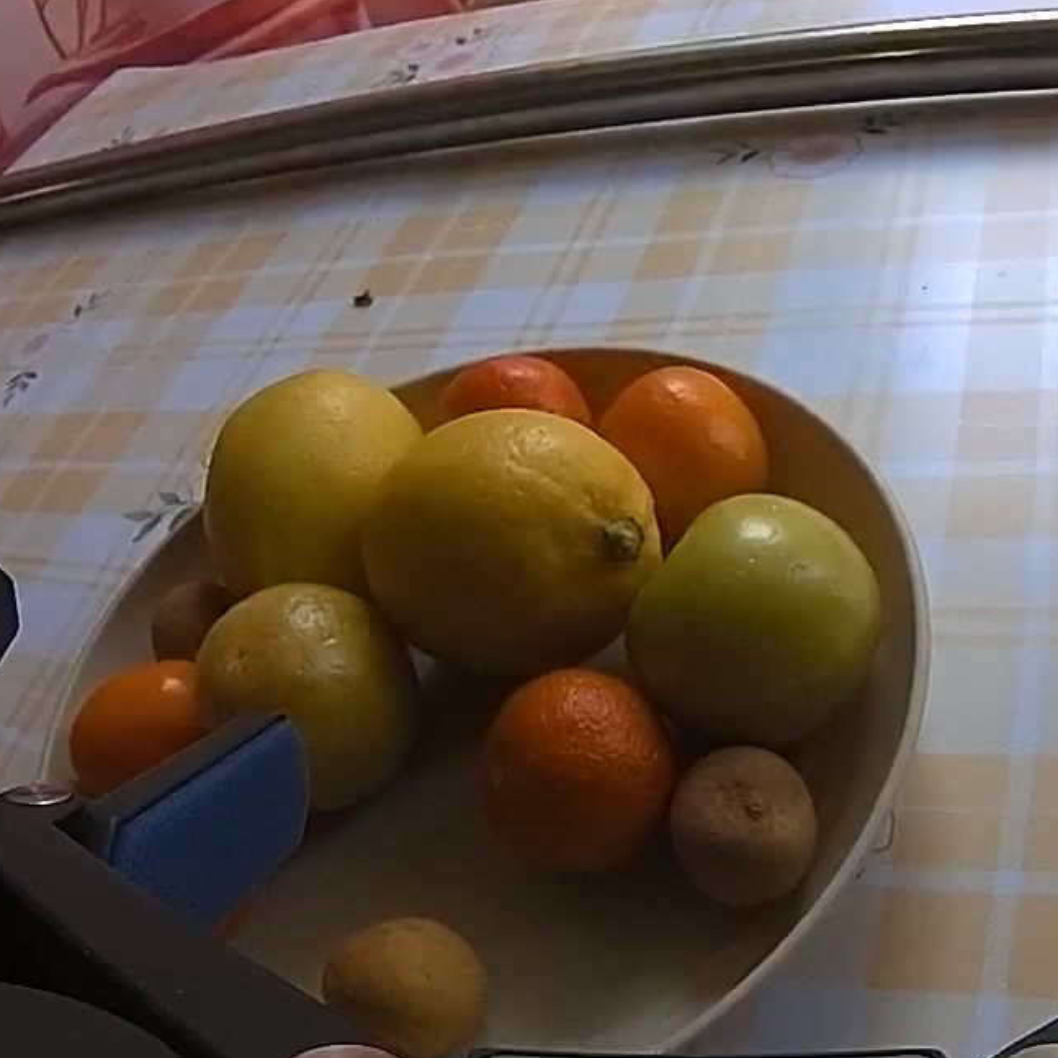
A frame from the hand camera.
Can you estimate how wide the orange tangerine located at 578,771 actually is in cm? 3.4 centimetres
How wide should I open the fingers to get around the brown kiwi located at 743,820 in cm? 2.5 centimetres
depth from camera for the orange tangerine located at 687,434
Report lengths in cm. 25.9 centimetres
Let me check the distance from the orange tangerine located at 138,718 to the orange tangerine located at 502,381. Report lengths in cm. 11.3 centimetres
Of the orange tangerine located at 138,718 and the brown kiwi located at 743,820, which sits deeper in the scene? The orange tangerine
